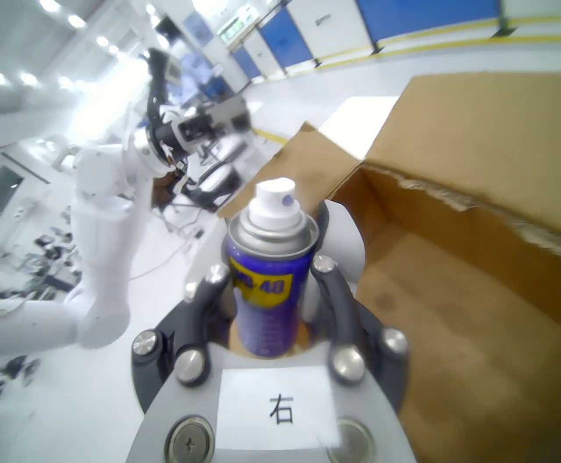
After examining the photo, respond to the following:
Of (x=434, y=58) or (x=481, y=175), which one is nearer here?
(x=481, y=175)

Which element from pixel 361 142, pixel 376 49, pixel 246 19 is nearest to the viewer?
pixel 361 142

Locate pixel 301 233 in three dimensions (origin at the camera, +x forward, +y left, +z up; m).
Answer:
(0.096, -0.012, -0.004)

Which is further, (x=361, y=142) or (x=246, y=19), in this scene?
(x=246, y=19)

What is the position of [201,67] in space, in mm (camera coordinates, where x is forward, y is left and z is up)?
(5293, 1909, 4091)

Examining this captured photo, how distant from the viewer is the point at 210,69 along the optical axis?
5.371 metres

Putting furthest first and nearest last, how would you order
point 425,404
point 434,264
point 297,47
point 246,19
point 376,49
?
1. point 246,19
2. point 297,47
3. point 376,49
4. point 434,264
5. point 425,404

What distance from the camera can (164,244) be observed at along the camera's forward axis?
122.56 inches

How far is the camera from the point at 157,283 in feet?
8.557

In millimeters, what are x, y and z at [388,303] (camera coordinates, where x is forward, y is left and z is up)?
(321, -176, -122)

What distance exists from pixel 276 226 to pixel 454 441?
0.325 meters

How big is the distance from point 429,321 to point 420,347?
3.6cm

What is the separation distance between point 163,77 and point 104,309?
1.383ft

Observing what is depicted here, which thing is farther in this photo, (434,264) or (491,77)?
(434,264)

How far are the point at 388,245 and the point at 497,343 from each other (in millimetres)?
188

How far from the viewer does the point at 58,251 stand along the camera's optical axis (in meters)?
3.827

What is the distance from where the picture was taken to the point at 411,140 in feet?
0.786

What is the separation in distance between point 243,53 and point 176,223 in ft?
15.492

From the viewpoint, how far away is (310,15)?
293.1cm

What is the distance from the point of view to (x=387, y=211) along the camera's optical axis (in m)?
0.360

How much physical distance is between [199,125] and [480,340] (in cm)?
45.6

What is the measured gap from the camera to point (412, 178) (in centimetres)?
23.5

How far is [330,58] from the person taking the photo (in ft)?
11.047
